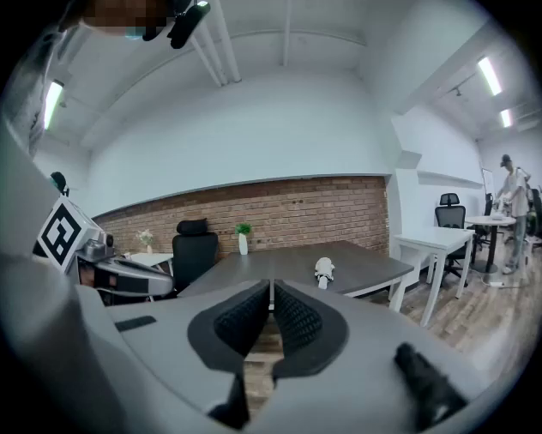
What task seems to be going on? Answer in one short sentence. The gripper seems to be approaching a table with a small white figure on it, perhaps to pick it up.
quick q: the point at <228, 271> farther from cam than the point at <201, 183>? Yes or no? No.
How far does the camera sit from the point at <189, 189> (centimetres)? Digits only. 119.4
Depth to the point at <243, 159>, please. In centimetres, please. Digits only. 117.3
Is the spot at <322, 271> farther from the camera than the point at <358, 289>, or is it the other way around? spot at <322, 271>
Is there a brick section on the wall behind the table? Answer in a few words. Yes, there is.
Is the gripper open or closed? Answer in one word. Open
